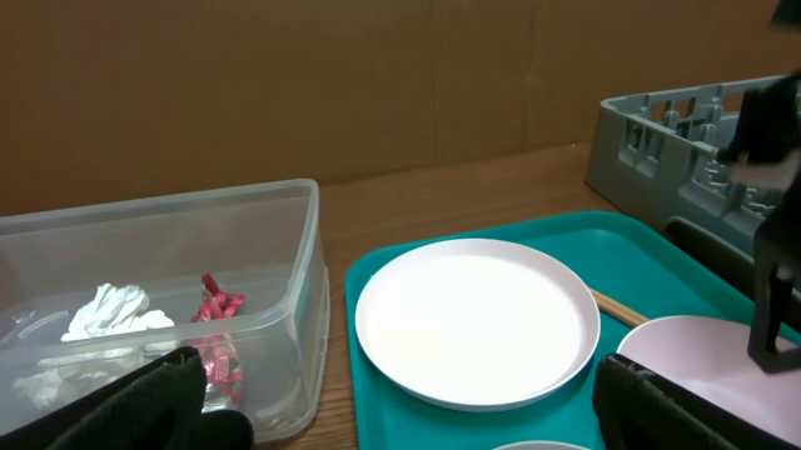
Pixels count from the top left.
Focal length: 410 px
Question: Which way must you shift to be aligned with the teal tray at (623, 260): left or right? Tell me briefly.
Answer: The teal tray at (623, 260) lies to the gripper's right.

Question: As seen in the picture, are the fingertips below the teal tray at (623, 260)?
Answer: Yes.

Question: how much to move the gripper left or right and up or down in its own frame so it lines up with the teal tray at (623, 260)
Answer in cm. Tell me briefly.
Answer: You'd move 21.1 cm to the right and 12.6 cm down.

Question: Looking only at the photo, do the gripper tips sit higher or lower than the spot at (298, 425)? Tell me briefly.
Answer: The gripper tips are higher in the photo.

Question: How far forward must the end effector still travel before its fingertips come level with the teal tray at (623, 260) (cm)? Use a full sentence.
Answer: The forward offset of the teal tray at (623, 260) from the gripper's fingertips along the gripper's pointing direction is 26.0 cm.

